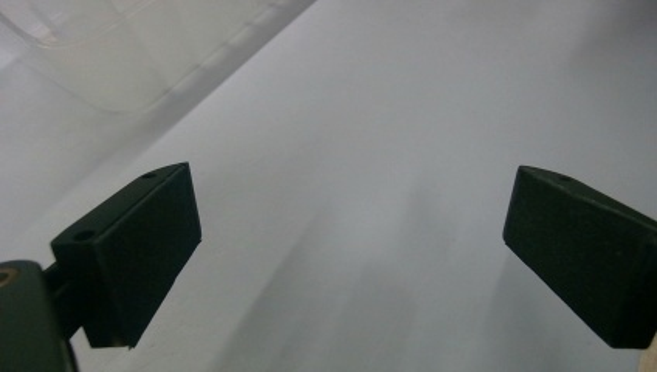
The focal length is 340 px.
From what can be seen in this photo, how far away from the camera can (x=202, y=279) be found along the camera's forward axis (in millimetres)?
135

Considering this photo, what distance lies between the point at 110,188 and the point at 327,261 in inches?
4.46

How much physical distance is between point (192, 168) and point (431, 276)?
12.1cm

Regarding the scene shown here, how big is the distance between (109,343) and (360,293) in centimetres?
8.4

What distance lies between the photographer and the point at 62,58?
0.492 feet

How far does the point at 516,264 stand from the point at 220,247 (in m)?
0.120

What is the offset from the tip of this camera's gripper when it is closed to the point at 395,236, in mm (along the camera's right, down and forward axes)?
(18, 19, 28)

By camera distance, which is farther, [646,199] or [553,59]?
[553,59]

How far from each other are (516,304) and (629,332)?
6.1 centimetres

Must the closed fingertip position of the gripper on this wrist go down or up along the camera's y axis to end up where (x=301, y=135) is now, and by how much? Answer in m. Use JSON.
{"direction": "up", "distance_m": 0.028}

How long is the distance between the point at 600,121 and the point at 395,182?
10.9 centimetres

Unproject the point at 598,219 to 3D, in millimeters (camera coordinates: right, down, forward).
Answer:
(54, 7, 67)

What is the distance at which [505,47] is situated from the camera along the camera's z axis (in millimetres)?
199

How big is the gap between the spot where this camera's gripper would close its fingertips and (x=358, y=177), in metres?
0.046

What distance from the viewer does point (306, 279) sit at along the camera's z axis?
0.434ft

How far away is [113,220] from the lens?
0.064 m

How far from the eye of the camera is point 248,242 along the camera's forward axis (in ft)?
0.468

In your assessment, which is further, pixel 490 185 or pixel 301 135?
pixel 301 135

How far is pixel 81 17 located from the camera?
239 mm

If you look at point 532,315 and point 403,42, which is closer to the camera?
point 532,315

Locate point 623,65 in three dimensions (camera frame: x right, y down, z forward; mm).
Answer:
(163, -67, 185)

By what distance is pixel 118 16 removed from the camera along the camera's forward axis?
0.152 meters

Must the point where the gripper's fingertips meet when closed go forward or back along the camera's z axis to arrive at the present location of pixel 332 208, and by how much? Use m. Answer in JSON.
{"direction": "forward", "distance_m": 0.038}

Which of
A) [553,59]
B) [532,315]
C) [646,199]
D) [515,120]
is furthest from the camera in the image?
[553,59]

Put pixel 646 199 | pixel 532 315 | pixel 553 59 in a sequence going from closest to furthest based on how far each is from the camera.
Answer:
pixel 532 315 < pixel 646 199 < pixel 553 59

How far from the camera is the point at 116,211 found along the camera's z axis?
6.8 centimetres

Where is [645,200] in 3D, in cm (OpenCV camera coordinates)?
(13.4, 0.6, 14.1)
